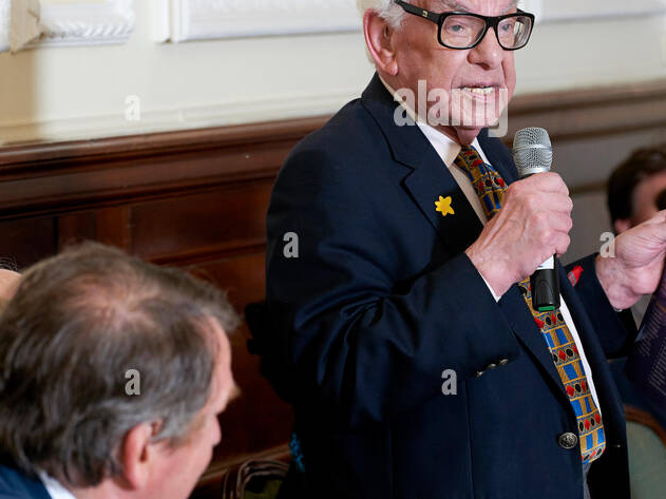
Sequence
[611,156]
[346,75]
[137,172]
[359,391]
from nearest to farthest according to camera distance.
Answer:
[359,391] → [137,172] → [346,75] → [611,156]

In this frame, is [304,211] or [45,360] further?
[304,211]

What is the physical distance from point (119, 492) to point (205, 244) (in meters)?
1.75

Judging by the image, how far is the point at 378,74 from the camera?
224cm

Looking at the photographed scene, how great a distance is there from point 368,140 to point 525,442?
18.1 inches

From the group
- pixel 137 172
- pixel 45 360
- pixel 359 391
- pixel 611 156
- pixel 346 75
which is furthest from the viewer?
pixel 611 156

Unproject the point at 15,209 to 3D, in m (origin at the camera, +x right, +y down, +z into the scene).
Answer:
(-0.58, -0.07, 2.90)

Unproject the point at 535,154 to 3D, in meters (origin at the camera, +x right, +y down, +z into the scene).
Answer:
(0.29, -0.13, 2.20)

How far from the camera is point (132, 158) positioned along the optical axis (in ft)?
10.2

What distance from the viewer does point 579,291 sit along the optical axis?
2390 millimetres

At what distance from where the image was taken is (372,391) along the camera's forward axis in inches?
78.2

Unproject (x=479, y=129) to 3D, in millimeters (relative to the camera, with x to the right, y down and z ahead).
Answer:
(206, -169, 2192)

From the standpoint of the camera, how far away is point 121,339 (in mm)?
1544

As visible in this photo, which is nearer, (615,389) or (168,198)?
(615,389)

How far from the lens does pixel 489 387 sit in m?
2.09

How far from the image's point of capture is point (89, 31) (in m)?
3.05

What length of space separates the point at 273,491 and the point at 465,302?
0.72 metres

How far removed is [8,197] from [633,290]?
3.82 ft

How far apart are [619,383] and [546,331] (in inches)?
30.9

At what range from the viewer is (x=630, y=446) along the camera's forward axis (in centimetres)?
280

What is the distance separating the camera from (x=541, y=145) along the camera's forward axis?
87.0 inches

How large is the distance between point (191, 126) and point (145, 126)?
14 cm

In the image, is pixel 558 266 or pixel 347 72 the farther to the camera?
pixel 347 72
